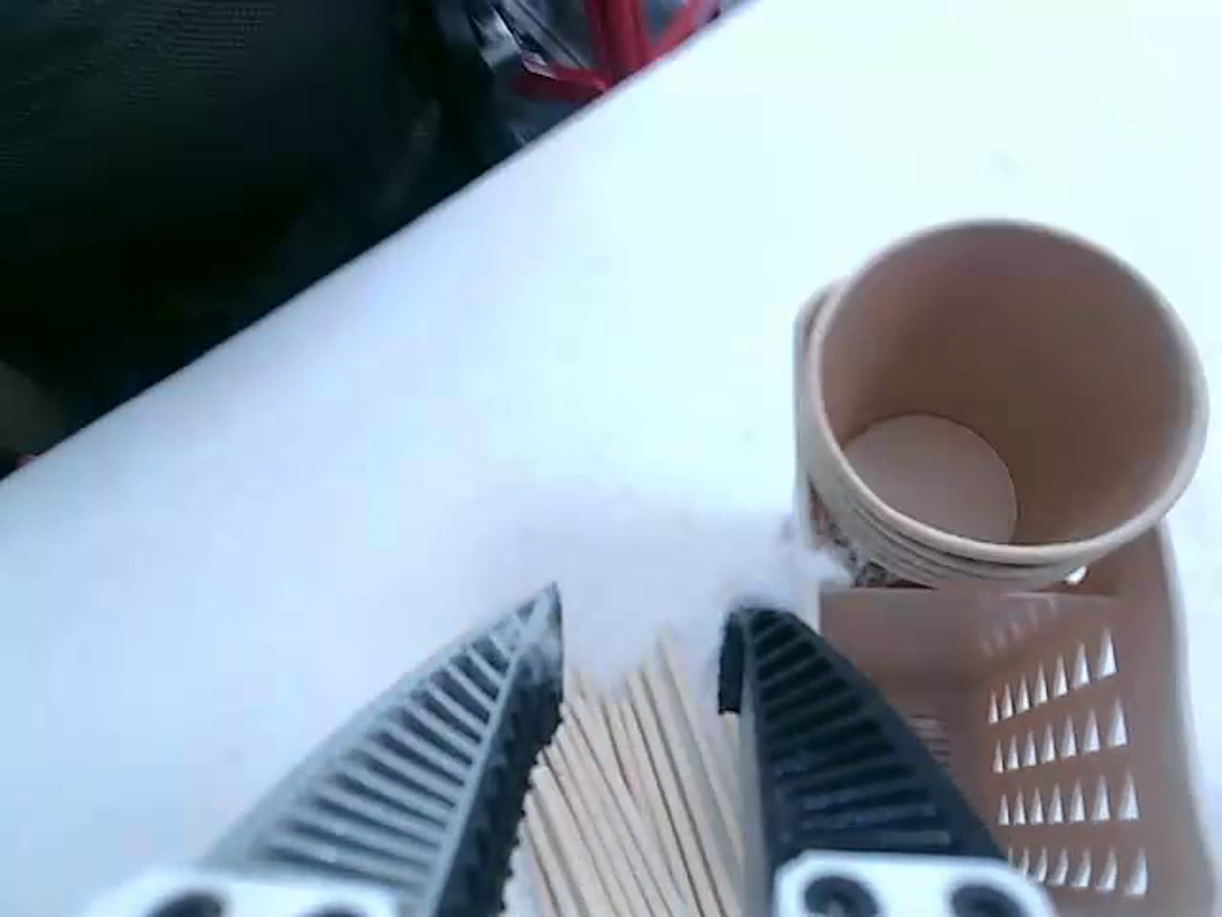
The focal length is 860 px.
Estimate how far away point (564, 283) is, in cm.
36.6
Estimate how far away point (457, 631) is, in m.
0.337
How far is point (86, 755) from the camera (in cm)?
34.1
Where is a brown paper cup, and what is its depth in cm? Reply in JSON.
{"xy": [1012, 333], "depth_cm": 22.7}
